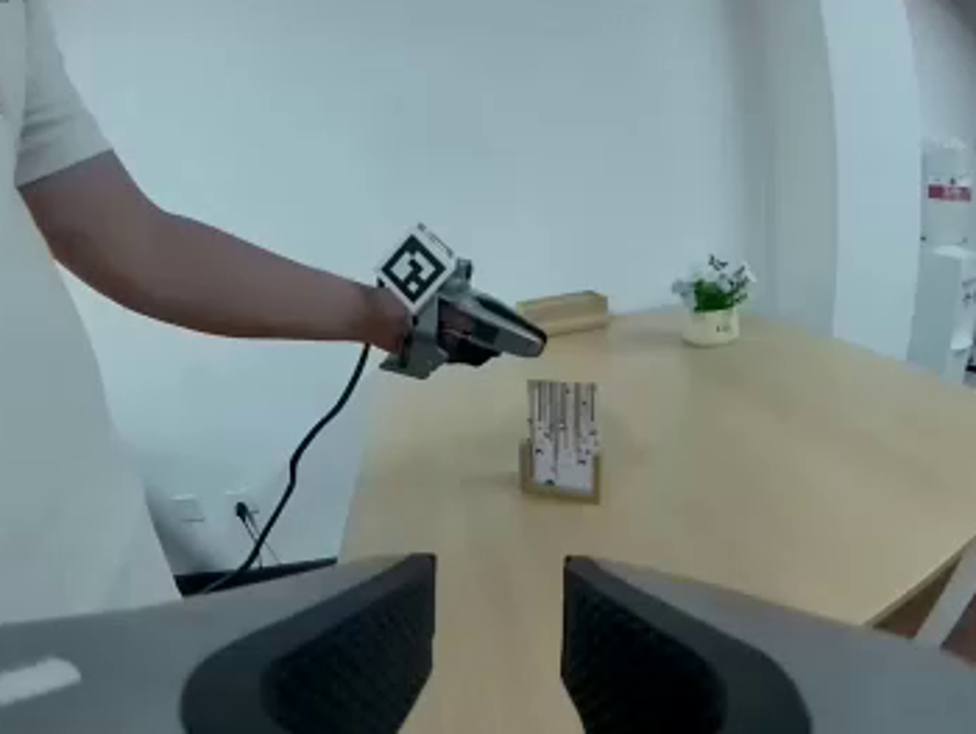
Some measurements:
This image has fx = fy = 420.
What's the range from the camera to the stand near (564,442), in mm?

The range from the camera to the stand near (564,442) is 479 mm.

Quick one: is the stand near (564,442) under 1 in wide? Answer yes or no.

No.

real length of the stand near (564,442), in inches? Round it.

The length of the stand near (564,442) is about 5 in.

